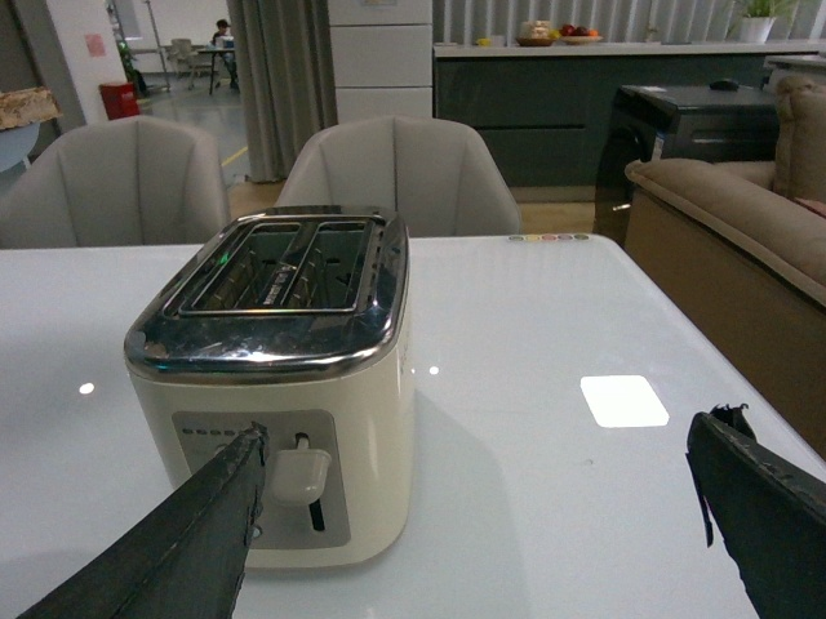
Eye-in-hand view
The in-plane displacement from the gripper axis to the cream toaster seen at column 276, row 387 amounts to 7.7 centimeters left and 8.9 centimeters down.
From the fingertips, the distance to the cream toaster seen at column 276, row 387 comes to 17.4 centimeters.
